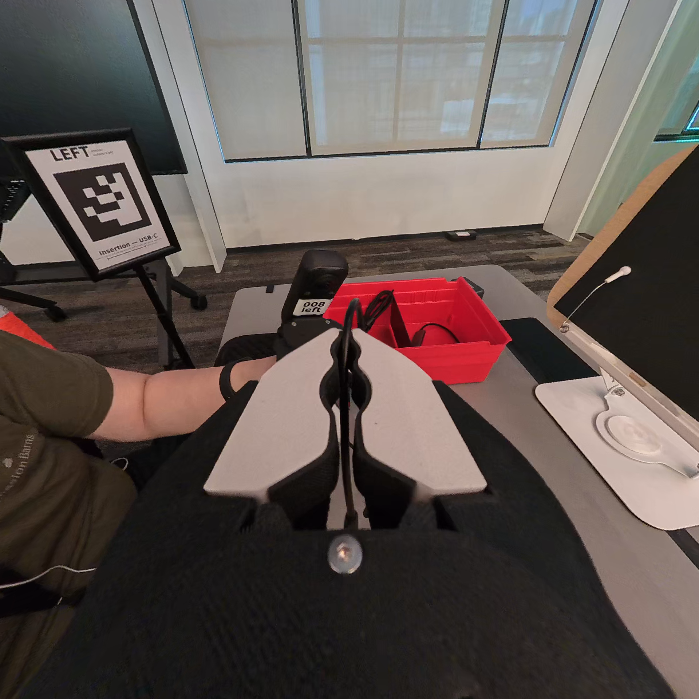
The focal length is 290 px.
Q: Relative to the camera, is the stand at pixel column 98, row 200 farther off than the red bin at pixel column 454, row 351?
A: yes
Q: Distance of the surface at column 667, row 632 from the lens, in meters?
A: 0.27 meters
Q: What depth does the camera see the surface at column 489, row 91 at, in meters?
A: 2.45 meters
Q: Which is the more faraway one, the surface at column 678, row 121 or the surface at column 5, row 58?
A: the surface at column 678, row 121
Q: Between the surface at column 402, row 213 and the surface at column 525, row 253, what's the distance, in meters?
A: 1.20 meters
